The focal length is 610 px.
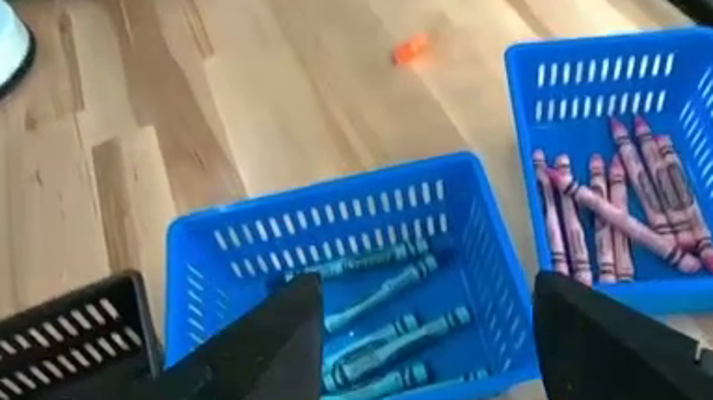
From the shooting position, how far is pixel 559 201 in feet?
1.069

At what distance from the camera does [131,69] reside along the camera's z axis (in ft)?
1.495

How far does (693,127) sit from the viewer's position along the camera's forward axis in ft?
1.073

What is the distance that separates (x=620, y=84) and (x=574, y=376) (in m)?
0.292

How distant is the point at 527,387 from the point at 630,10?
0.283 metres

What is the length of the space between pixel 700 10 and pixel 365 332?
0.309 metres

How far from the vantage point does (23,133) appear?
43.2 centimetres

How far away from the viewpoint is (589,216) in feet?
1.047

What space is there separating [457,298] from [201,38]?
0.291m

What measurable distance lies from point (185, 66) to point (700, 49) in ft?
1.114

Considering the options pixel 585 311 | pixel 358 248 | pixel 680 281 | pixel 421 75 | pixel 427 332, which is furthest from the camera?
pixel 421 75

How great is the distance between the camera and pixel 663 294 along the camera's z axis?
24.5cm

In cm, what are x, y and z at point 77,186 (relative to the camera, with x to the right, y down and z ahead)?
(-18.0, -0.9, 39.5)

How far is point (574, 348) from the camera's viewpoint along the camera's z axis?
0.087 metres

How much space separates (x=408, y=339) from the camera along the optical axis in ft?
0.963

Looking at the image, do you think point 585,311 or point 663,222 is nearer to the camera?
point 585,311

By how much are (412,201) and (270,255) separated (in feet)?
0.258

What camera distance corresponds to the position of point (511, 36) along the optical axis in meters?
0.416

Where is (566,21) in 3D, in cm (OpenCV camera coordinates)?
(14.8, -12.6, 41.5)

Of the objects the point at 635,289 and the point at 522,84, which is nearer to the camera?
the point at 635,289

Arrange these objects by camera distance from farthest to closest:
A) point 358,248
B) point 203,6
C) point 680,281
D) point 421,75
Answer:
point 203,6 → point 421,75 → point 358,248 → point 680,281

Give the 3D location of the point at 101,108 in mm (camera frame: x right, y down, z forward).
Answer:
(-181, -65, 436)

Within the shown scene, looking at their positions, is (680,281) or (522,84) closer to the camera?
(680,281)
